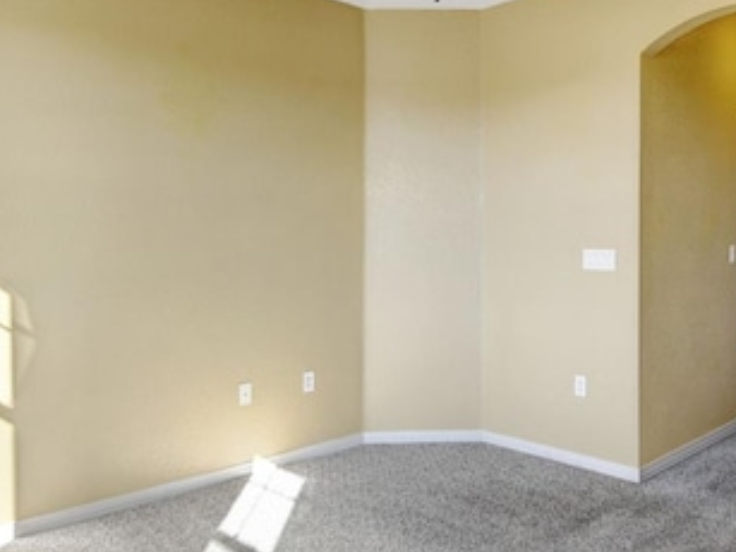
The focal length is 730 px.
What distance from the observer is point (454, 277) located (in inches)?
181

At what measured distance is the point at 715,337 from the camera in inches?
172

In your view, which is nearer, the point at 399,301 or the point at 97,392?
the point at 97,392

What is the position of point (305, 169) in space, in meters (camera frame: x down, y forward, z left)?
(-0.63, 4.33, 0.34)

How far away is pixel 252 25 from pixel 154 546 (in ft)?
8.67

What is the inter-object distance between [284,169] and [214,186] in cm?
44

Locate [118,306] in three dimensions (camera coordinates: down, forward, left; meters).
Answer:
(0.13, 3.74, 1.17)

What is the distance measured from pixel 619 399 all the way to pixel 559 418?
44 centimetres

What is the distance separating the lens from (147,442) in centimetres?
386

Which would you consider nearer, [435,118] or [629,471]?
[629,471]

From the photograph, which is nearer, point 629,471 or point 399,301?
point 629,471

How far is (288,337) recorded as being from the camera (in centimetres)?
433

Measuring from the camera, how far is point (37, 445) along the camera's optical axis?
3.54 meters

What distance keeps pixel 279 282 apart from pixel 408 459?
49.9 inches

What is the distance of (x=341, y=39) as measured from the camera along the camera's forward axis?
4460 millimetres

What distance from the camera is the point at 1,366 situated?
11.3ft

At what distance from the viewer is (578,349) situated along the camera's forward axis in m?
4.04

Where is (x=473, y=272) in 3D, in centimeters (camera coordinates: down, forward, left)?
(-3, 458, -68)

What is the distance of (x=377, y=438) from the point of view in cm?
467

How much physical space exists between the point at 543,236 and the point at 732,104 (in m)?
1.62

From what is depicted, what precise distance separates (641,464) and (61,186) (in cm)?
318
